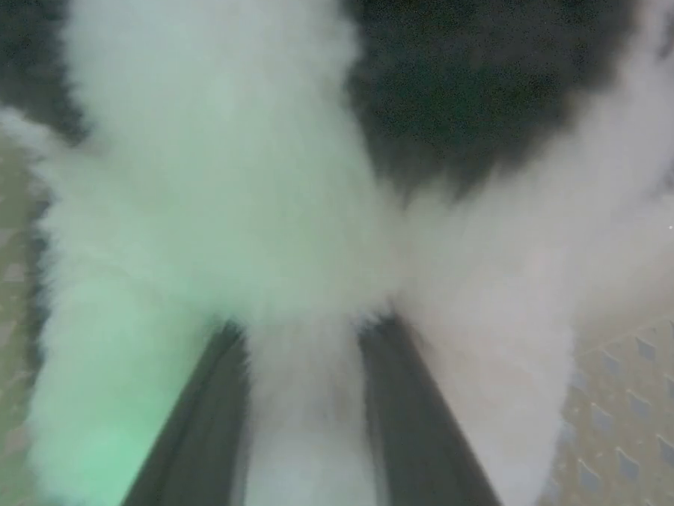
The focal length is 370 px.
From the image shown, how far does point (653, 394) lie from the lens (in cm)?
11.5

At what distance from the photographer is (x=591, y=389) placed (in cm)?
12.8

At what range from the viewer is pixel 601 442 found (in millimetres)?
117

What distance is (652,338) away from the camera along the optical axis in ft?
0.407

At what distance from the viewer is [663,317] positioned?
12.5cm

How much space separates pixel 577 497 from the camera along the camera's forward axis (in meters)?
0.112
